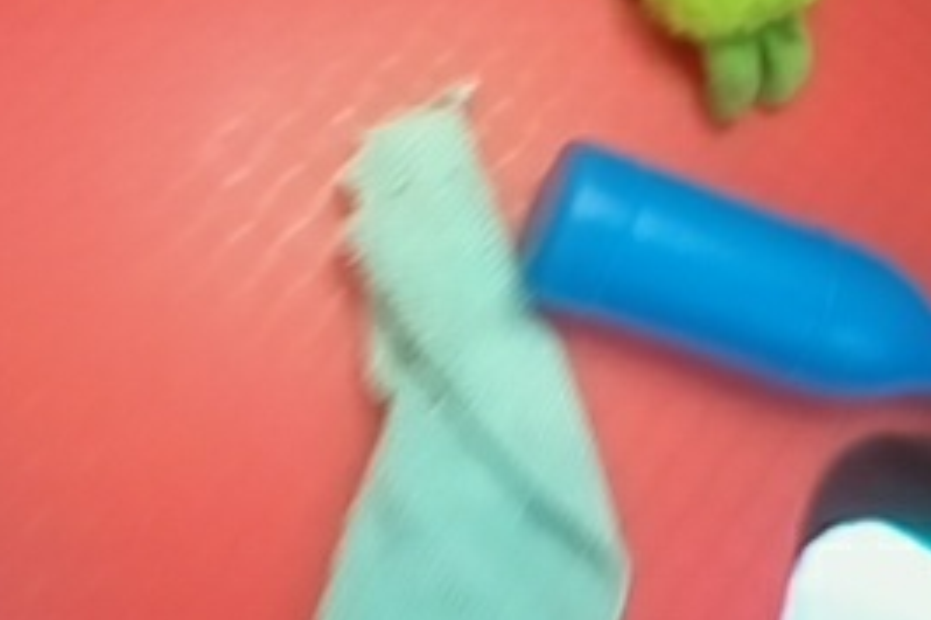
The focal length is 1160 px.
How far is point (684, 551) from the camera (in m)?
0.229
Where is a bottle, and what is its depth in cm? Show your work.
Location: (635, 250)
Edge pixels: (774, 381), (823, 232)
Apparent span = √((823 − 774)² + (381 − 232)²) = 157 px
Real span ≈ 3.0 cm
Depth = focal length × real span / apparent span = 1160 × 3.0 / 157 = 22.2 cm
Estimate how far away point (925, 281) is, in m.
0.246
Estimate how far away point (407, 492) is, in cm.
21.9
